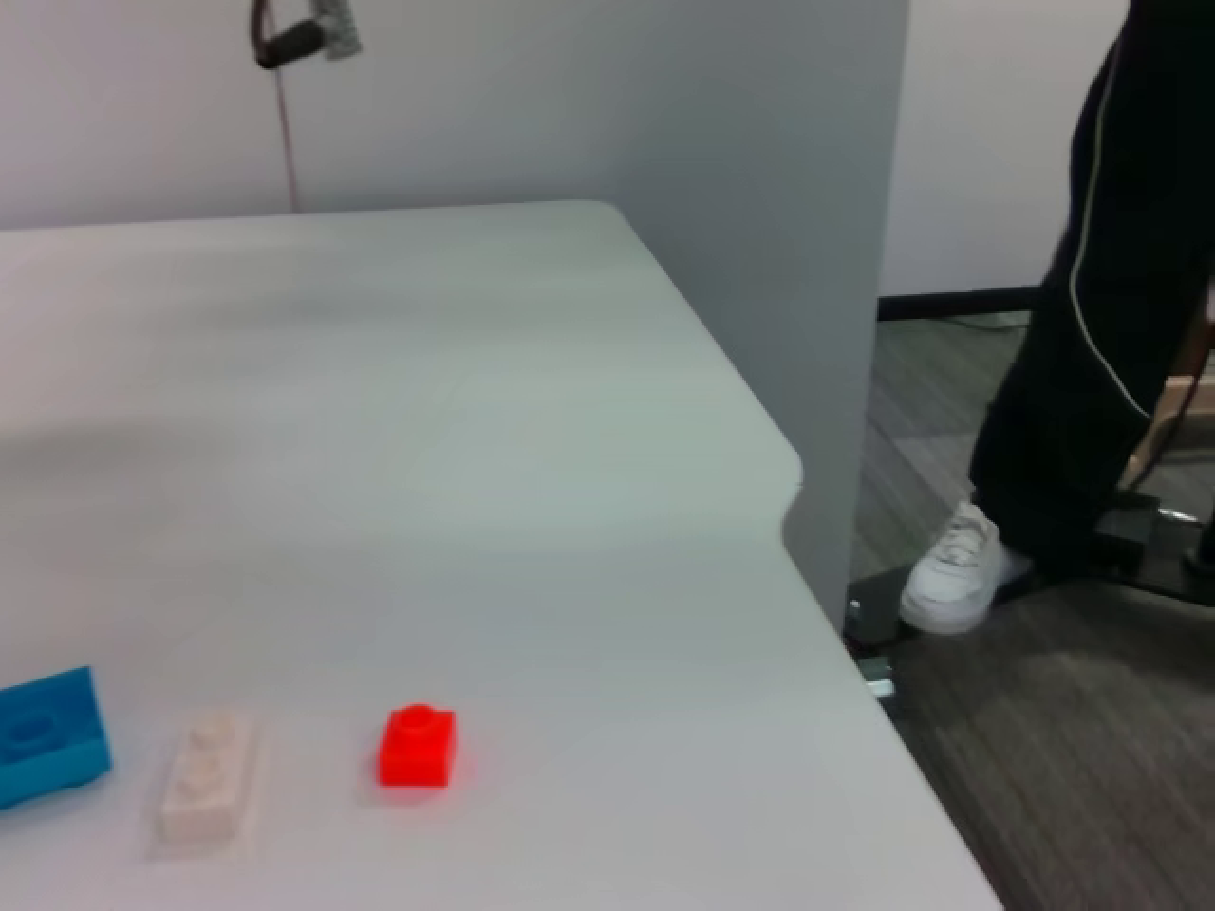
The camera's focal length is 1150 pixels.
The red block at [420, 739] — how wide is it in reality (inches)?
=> Something like 0.6 in.
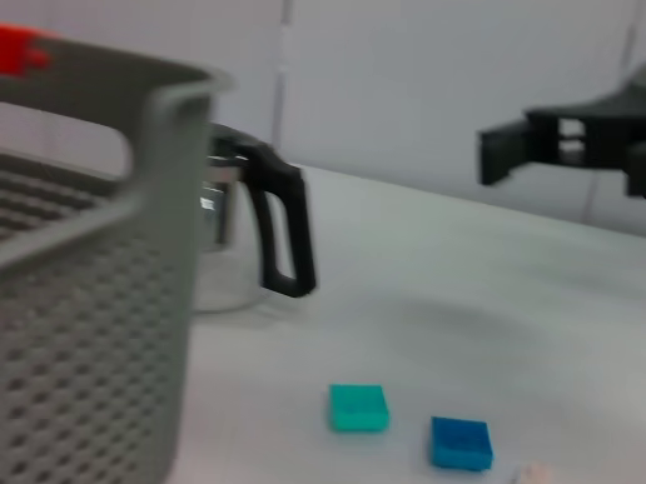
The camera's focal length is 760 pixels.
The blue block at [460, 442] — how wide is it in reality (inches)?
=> Something like 1.3 in.
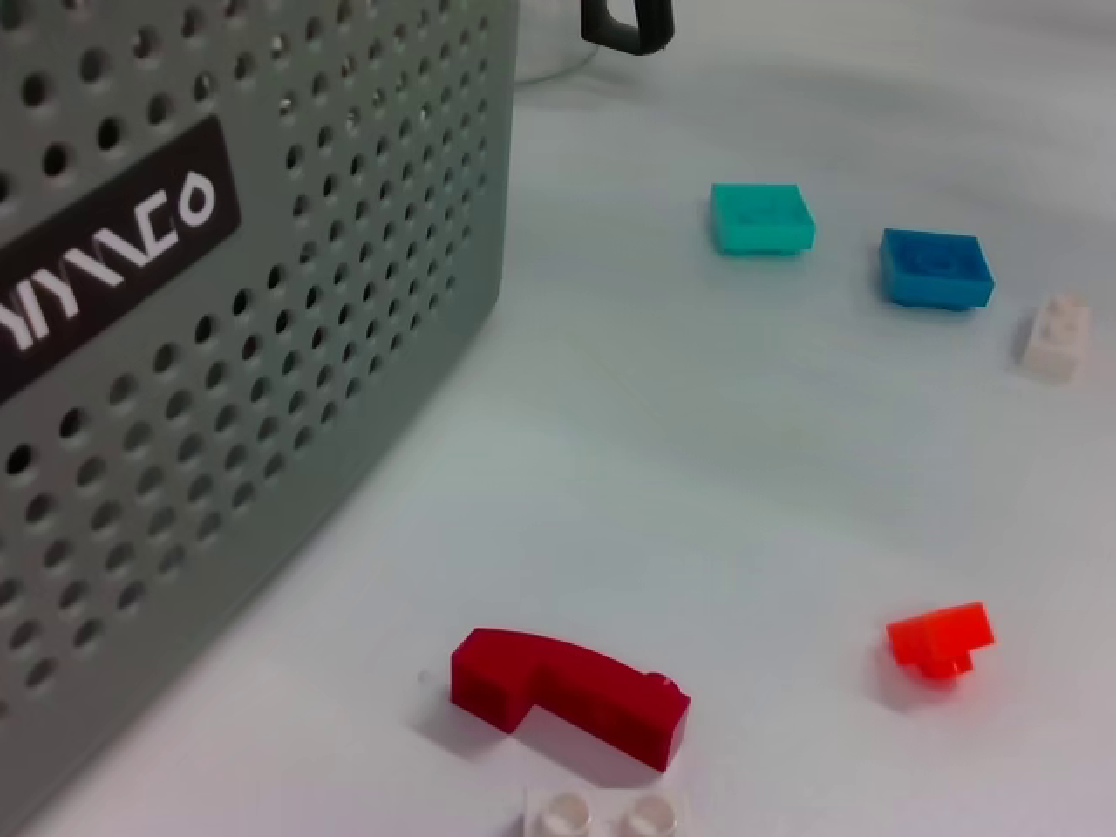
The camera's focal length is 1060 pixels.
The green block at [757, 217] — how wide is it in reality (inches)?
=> Something like 1.4 in.
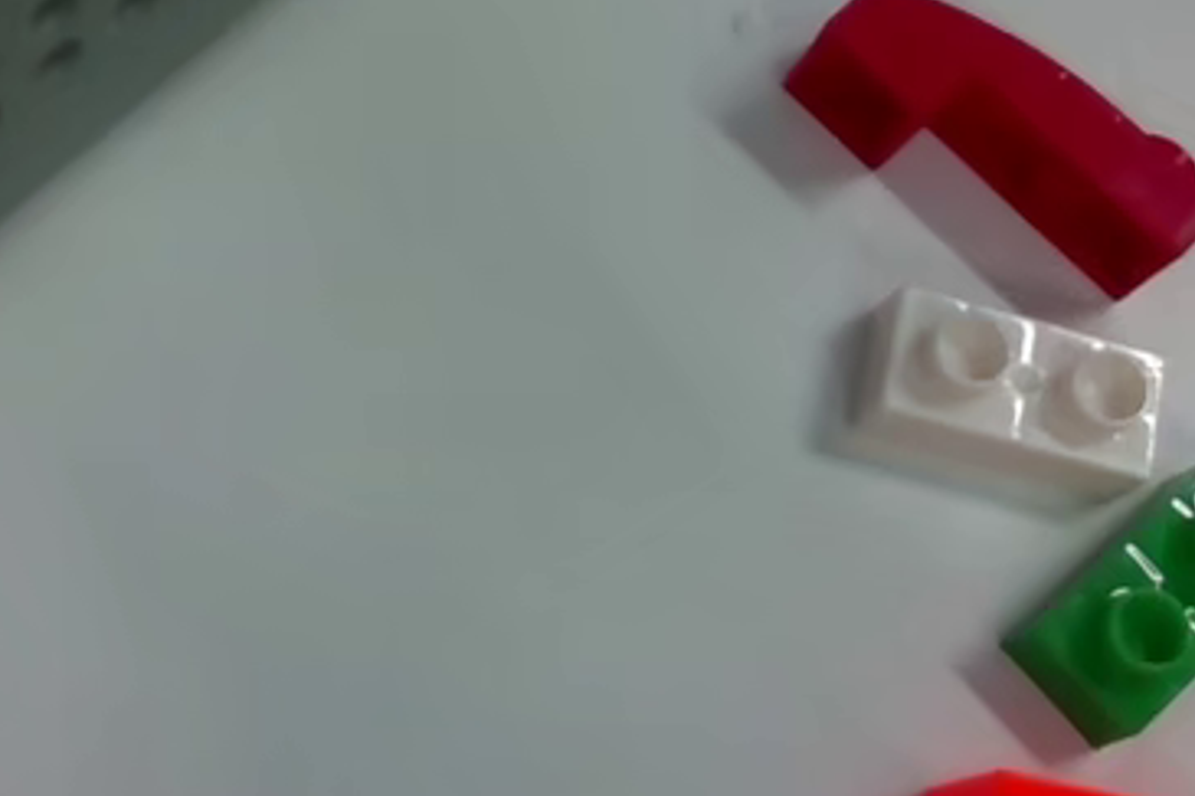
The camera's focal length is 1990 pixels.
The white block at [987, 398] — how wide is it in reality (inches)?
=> Something like 0.7 in.
